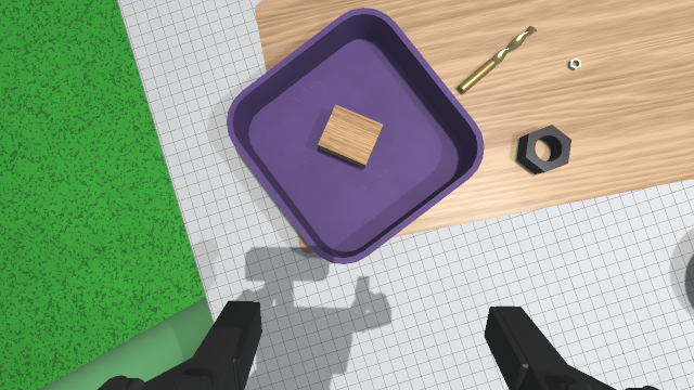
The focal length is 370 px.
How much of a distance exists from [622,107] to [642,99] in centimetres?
2.0

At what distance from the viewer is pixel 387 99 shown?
361 millimetres

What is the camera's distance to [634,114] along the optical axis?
0.354 meters

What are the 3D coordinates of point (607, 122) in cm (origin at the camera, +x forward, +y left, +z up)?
(35.5, -25.1, 7.0)

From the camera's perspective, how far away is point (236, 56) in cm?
37.2

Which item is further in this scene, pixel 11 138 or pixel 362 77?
pixel 11 138

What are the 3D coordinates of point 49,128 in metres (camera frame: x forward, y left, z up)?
(1.324, 1.071, 0.240)

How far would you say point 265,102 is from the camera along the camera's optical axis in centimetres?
35.8

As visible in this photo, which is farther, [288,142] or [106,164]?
[106,164]

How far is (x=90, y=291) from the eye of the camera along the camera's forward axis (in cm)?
129.3

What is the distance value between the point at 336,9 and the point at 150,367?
0.527 meters

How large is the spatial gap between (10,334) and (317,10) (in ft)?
5.352

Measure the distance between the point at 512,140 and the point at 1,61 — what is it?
1.782 meters

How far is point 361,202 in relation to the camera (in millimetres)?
358

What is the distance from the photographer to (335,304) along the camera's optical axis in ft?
1.175

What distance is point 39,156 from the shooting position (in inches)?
52.01

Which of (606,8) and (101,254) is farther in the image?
(101,254)
